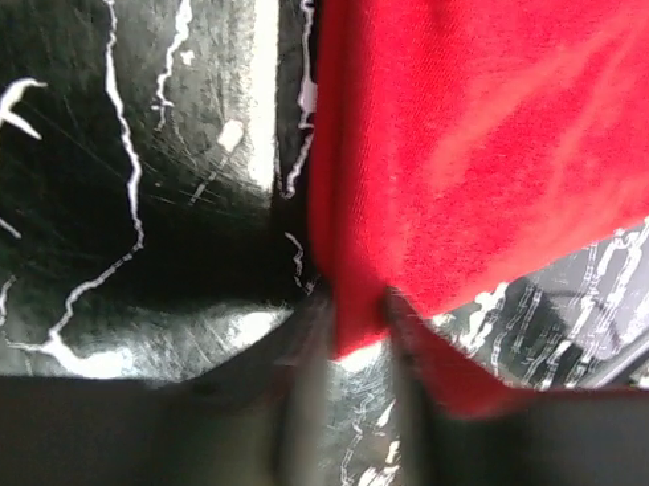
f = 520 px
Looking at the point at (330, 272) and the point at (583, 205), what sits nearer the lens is the point at (330, 272).
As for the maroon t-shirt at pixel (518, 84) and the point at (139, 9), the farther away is the maroon t-shirt at pixel (518, 84).
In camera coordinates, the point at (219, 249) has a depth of 121 mm.
